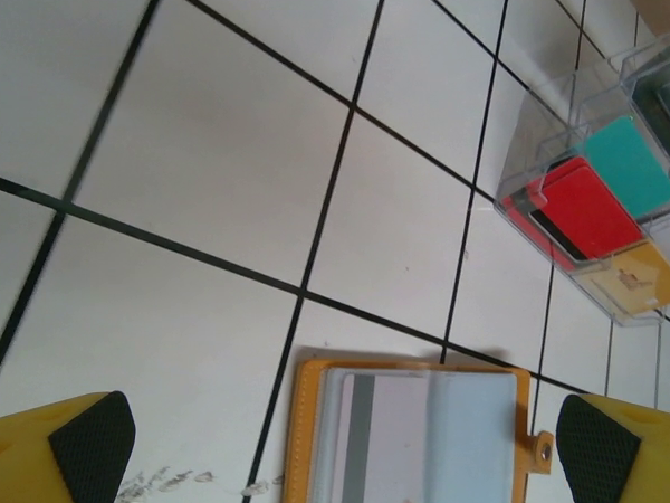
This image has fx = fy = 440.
distance camera to the striped card at x=385, y=437 (mm): 209
farther from camera (pixel x=61, y=322 vs pixel x=270, y=323): pixel x=270, y=323
sensor-to-pixel x=289, y=387 distance (mm): 195
